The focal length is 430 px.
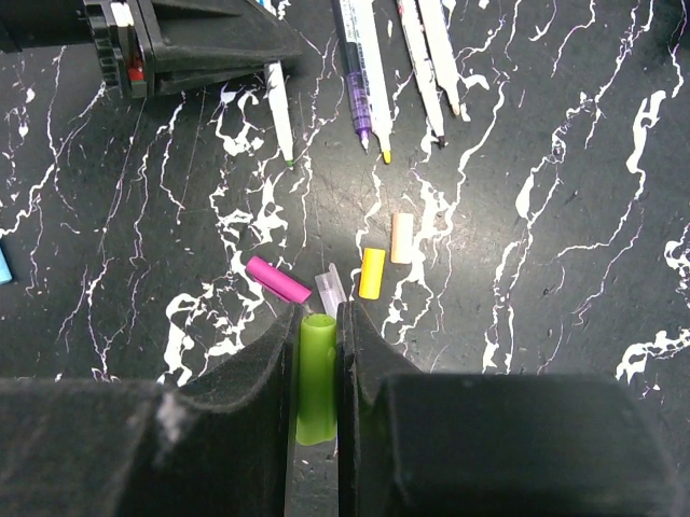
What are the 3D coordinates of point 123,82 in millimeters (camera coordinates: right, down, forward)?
(-109, -88, 205)

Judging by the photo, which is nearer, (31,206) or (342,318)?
(342,318)

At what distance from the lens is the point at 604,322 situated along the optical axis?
0.871 ft

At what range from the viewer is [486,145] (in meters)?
0.261

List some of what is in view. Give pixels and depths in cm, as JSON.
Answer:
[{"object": "green cap", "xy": [316, 377], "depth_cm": 11.7}, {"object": "bench", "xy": [561, 323], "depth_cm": 26.6}, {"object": "loose pink cap", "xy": [277, 279], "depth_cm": 25.6}]

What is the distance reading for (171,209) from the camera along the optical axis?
0.870ft

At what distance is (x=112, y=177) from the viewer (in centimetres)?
26.5

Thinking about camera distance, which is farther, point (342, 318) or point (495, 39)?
point (495, 39)

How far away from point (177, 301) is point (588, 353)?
26.2 centimetres

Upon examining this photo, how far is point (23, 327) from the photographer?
270mm

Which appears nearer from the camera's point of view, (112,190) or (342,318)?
(342,318)

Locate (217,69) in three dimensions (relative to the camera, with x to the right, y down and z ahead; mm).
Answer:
(-69, -104, 226)

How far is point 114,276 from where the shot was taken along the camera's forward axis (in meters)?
0.268

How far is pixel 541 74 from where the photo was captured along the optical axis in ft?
0.847

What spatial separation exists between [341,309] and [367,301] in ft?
0.444

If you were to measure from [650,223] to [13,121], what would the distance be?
1.326ft

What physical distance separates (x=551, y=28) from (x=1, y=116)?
0.346 meters

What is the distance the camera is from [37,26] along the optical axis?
0.596ft
